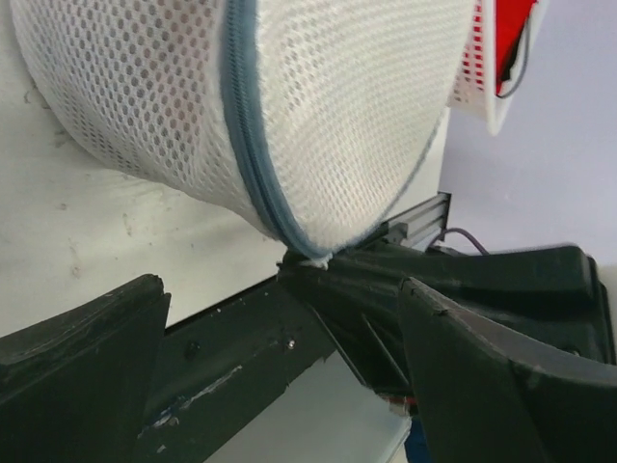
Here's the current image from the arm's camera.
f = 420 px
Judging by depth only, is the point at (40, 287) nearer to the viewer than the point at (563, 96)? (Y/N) Y
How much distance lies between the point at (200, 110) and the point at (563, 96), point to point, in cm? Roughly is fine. 70
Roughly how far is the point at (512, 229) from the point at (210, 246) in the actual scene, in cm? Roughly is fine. 61
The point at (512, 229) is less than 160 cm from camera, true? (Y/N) Y
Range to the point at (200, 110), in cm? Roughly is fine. 12
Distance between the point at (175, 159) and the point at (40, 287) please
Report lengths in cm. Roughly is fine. 12
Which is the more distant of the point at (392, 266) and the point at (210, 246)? point at (210, 246)
